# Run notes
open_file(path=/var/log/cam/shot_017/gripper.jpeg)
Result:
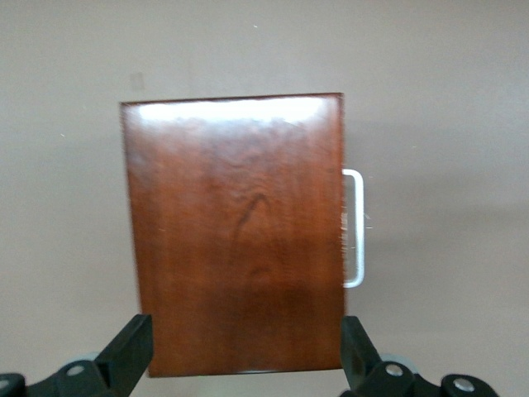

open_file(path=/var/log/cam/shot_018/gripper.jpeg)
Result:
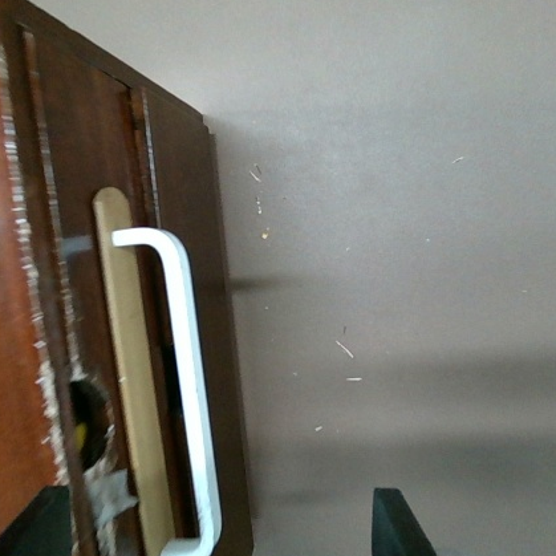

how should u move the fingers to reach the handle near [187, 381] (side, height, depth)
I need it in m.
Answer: Travel 0.020 metres left, 0.022 metres up and 0.071 metres forward.
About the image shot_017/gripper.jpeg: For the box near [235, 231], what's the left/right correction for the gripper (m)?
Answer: Should be 0.027 metres left.
